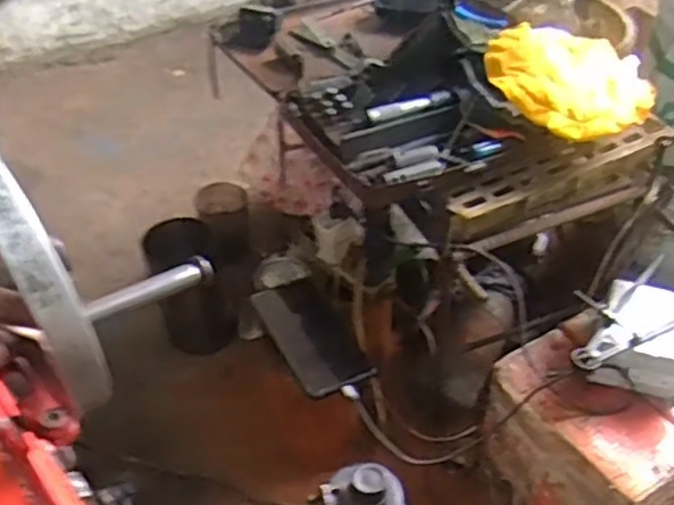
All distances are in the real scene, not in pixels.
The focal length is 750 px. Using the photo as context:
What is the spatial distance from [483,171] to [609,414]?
0.29 metres

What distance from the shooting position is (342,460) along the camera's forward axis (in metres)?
0.83

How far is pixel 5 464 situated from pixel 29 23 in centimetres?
138.6

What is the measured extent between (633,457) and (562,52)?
44.9 cm

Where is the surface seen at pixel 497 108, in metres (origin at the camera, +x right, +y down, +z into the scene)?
(0.171, -0.149, 0.790)

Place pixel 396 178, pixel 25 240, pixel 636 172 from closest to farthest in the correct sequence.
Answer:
pixel 25 240 → pixel 396 178 → pixel 636 172

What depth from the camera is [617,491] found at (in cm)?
70.0

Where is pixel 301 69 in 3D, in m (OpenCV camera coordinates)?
(-0.036, -0.210, 0.921)

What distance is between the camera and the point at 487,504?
851 mm

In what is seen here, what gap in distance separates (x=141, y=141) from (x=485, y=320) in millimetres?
789

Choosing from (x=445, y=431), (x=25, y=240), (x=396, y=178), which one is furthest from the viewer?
(x=445, y=431)

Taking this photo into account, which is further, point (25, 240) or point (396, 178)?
point (396, 178)

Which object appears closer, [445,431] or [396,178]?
[396,178]

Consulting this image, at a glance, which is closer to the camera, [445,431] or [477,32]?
[477,32]

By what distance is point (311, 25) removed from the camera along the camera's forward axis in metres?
1.01

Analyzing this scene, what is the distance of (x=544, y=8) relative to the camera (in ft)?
3.25

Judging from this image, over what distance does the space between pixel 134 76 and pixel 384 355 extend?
0.94m

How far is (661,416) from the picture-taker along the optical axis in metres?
0.76

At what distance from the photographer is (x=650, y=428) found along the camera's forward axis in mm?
748

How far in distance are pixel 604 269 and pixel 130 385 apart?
649 mm

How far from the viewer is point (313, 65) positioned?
0.93m

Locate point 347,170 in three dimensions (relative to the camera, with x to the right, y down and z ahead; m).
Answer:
(0.014, -0.077, 0.749)

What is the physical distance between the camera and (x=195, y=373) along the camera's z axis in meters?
1.09
